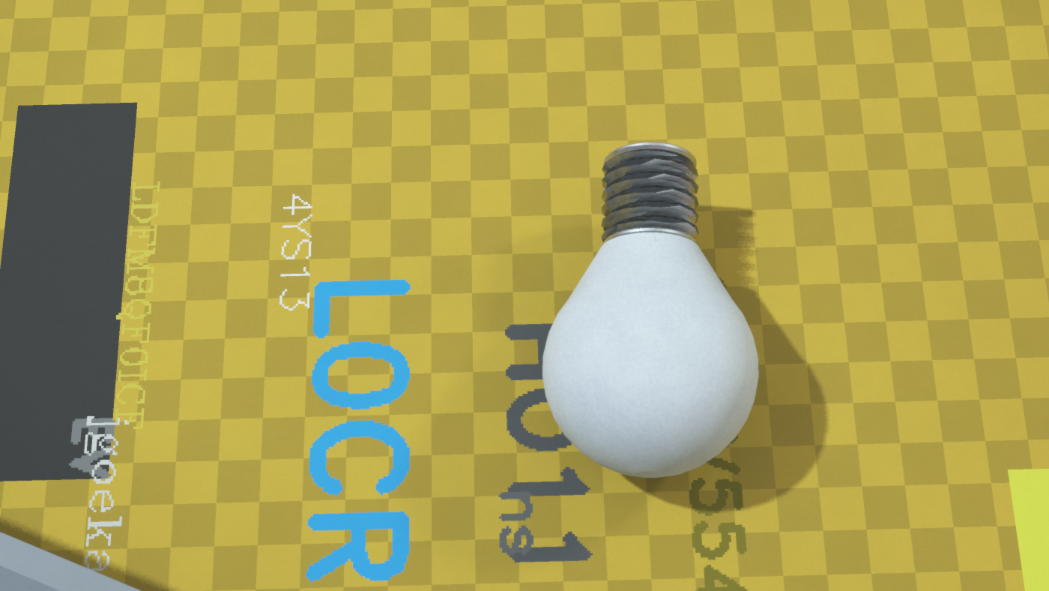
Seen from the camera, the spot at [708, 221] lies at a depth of 39.0 centimeters.
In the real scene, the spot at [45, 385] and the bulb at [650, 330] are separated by 17.1 centimeters, point to point.
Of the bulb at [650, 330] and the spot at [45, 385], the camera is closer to the bulb at [650, 330].
